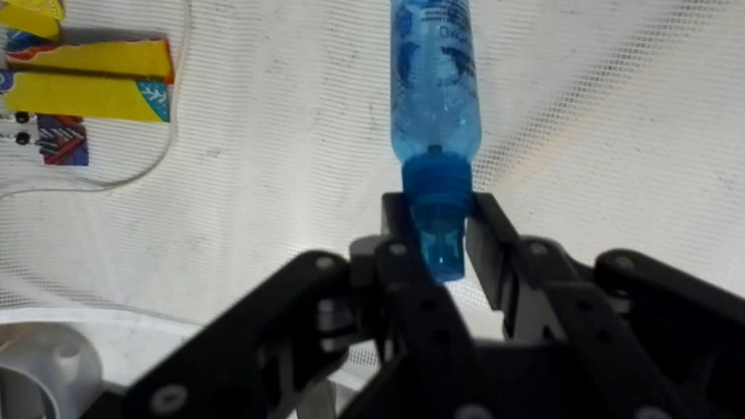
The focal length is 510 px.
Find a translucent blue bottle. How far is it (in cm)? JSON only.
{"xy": [437, 118], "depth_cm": 16.9}
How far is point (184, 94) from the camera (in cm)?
28.8
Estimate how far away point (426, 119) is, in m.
0.170
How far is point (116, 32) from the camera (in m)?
0.286
